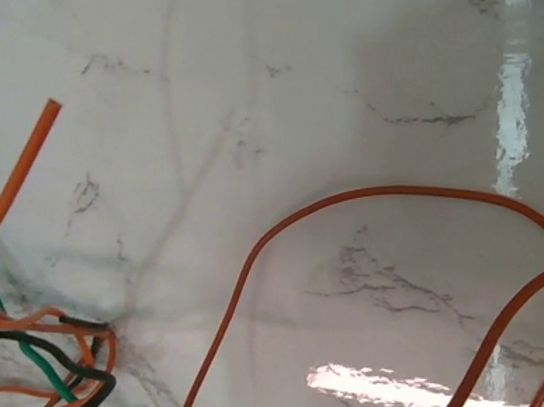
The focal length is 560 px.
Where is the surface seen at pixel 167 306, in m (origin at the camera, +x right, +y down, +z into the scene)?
(-0.029, 0.029, 0.158)

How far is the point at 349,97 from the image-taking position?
120 mm

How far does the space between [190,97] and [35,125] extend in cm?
5.7

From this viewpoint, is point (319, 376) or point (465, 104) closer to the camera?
point (465, 104)

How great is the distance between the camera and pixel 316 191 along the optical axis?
128 mm

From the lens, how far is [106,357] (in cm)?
17.5

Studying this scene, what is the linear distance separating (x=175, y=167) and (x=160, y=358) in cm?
5.6

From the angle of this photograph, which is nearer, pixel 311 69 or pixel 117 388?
pixel 311 69

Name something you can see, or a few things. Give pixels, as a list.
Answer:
- orange cable [368, 192]

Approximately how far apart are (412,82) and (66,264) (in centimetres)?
12.0

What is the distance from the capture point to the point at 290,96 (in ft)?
0.42

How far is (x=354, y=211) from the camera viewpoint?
0.405 feet

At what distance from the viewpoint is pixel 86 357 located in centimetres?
17.3

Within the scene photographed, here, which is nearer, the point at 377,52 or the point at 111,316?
the point at 377,52

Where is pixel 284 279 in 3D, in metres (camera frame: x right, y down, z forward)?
(0.003, 0.019, 0.136)

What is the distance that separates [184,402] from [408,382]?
7.0 cm

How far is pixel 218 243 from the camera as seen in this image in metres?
0.14

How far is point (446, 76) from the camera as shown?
0.11 meters
